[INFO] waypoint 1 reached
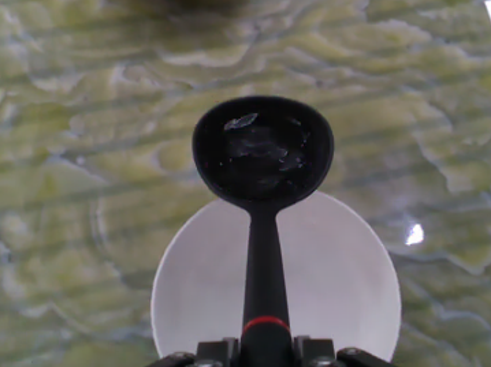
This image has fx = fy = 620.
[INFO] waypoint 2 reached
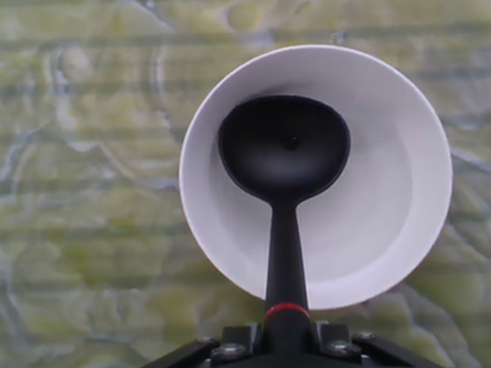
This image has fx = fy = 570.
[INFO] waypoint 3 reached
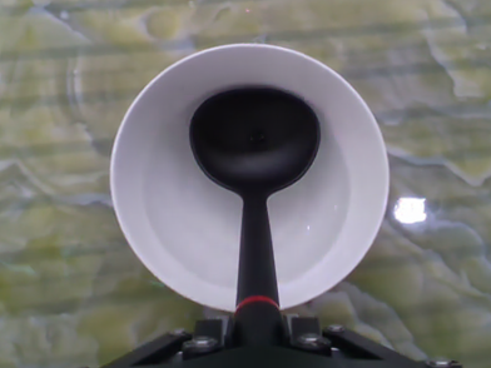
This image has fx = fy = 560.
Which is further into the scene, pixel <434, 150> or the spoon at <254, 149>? Pixel <434, 150>.
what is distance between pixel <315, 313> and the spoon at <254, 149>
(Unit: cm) 15.5cm.
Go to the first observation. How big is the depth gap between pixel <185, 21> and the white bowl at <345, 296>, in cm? 8.1cm.
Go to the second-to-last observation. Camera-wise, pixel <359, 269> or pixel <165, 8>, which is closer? Pixel <359, 269>.
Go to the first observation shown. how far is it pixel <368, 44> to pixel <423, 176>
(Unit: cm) 14.0cm.
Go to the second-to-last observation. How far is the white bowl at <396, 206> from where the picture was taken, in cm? 42.3cm.
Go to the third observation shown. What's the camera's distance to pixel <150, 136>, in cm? 39.9cm.
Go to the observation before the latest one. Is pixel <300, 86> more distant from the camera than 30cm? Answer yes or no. Yes.
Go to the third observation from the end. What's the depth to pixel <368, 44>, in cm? 59.6cm.
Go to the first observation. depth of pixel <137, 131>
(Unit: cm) 56.1cm.
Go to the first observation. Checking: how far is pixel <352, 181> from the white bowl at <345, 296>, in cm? 11.0cm.
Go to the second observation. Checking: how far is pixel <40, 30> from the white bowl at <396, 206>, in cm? 33.0cm.
